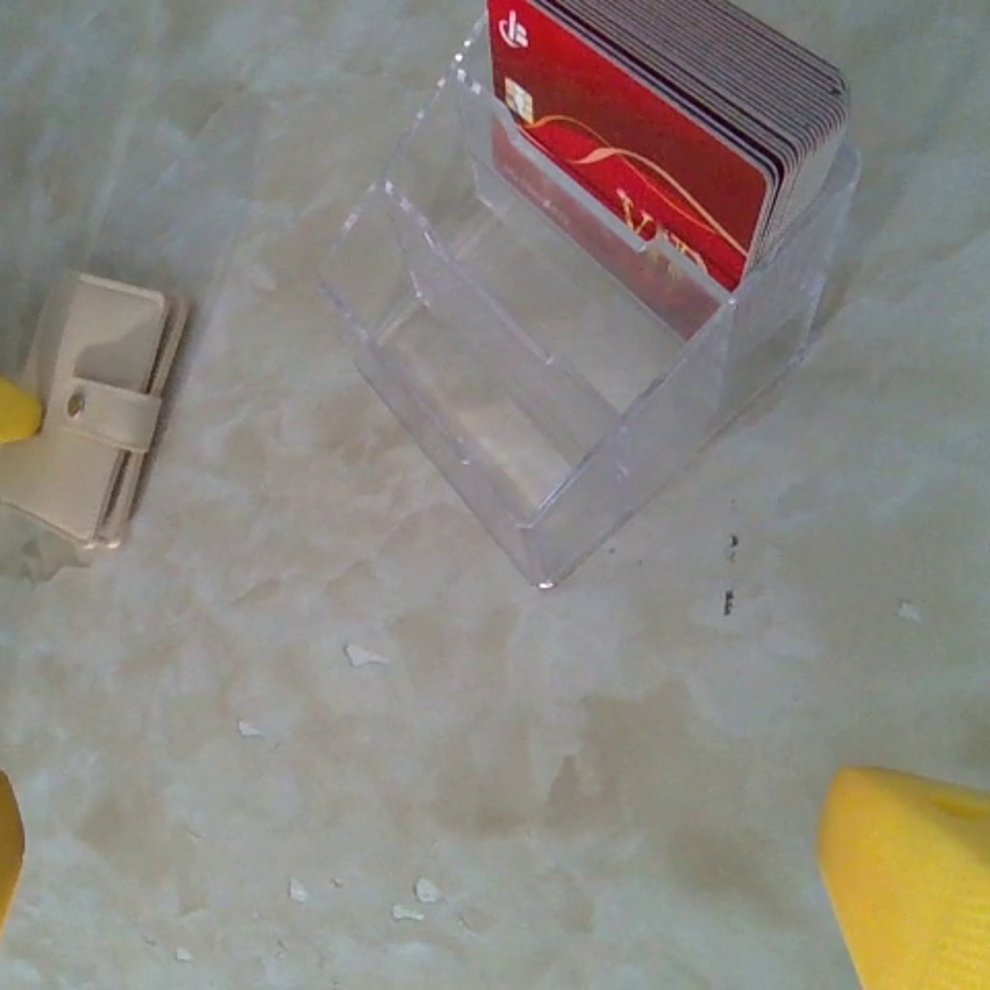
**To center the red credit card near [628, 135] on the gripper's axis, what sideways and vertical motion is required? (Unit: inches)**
1.7 inches right, then 2.7 inches up.

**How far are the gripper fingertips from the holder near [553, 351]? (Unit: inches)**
7.0 inches.

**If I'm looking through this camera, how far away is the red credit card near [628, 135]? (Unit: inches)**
6.6 inches.

